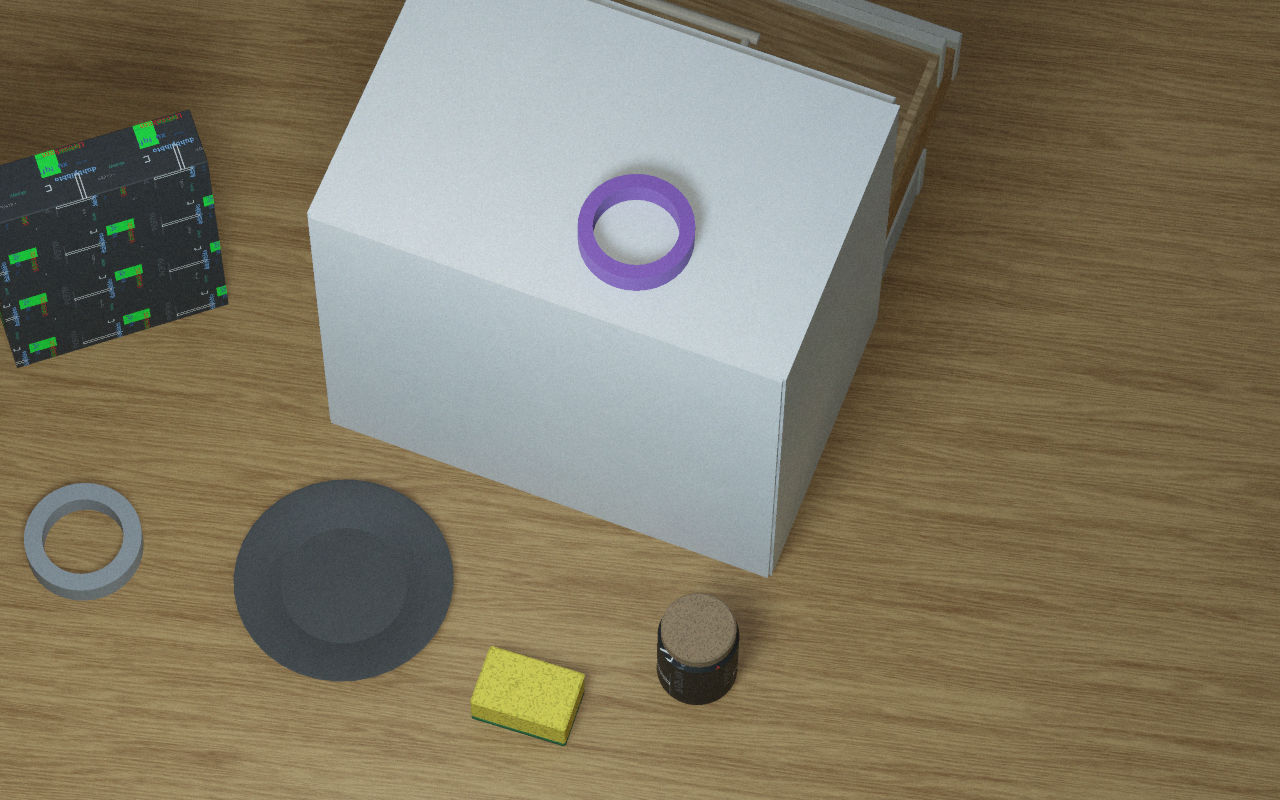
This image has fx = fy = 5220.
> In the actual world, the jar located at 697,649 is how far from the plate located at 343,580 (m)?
0.4 metres
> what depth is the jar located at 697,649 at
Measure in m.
4.7 metres
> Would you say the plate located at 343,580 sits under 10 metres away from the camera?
yes
